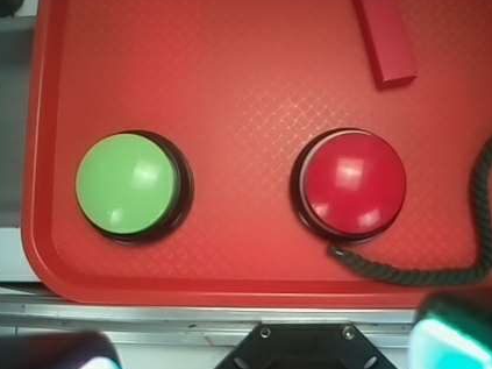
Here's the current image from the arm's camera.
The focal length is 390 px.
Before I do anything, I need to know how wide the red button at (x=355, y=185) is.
~7.5 cm
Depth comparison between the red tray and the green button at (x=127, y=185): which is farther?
the red tray
